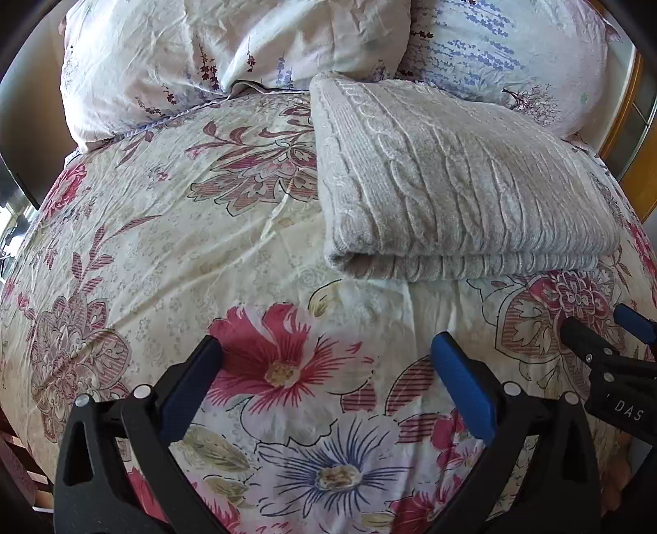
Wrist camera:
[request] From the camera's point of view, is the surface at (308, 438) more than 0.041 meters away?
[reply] yes
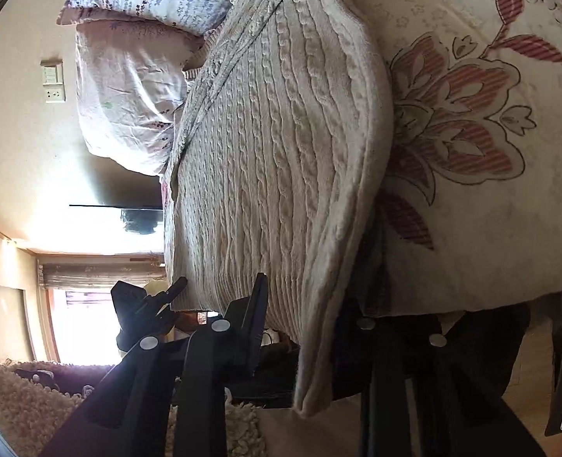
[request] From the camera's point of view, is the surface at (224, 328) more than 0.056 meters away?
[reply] yes
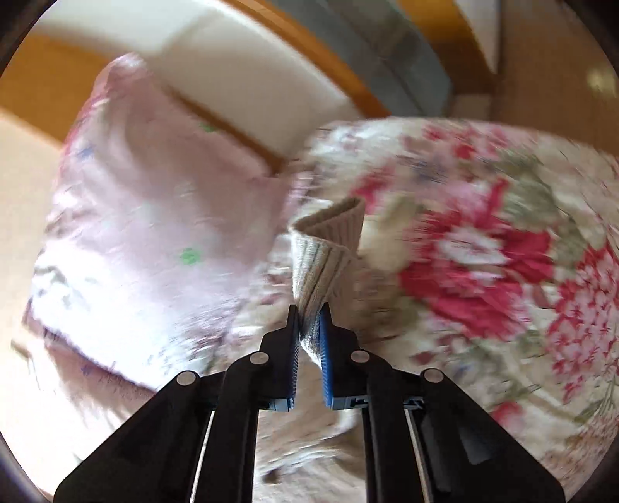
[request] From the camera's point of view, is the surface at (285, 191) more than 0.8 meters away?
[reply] no
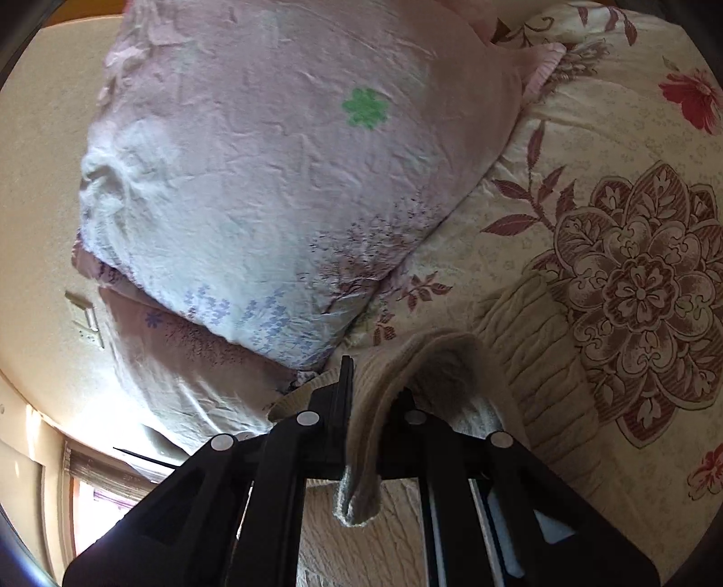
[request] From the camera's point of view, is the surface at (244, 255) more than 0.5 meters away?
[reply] no
